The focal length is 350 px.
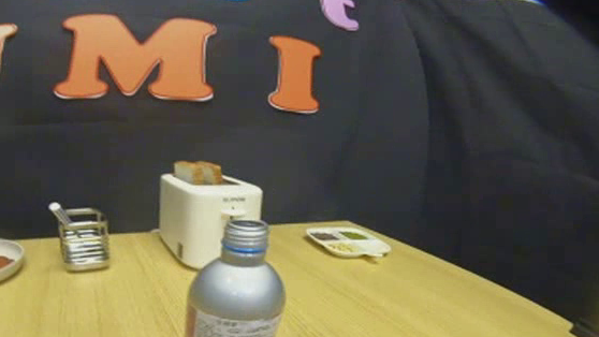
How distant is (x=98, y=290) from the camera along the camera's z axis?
34.9 centimetres

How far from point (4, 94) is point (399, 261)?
812 mm

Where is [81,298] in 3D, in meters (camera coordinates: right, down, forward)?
(-0.247, 0.169, 0.320)

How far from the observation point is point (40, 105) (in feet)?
1.662

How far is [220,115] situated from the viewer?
0.700 m

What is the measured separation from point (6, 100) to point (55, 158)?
16.5 cm

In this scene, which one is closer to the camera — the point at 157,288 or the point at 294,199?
the point at 157,288

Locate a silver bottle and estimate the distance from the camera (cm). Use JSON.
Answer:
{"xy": [231, 319], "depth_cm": 18.2}

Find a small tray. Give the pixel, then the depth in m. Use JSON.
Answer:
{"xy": [348, 243], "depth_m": 0.680}

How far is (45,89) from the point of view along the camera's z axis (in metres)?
0.508

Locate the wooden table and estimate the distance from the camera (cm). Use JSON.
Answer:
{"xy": [67, 334], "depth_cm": 24.8}

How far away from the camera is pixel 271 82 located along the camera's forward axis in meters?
0.754

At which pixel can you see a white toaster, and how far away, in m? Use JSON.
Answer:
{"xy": [206, 216], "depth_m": 0.475}

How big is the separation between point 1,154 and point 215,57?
0.469 m

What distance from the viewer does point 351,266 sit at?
57.7cm

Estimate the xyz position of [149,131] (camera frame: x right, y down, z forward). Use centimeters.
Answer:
(-27.5, -8.9, 62.7)

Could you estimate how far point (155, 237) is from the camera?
1.879 ft

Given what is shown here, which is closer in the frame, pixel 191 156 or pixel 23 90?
pixel 23 90

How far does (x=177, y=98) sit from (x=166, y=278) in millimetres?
405

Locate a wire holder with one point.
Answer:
[83, 238]

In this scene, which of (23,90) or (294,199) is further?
(294,199)

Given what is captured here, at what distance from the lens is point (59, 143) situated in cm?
53.5
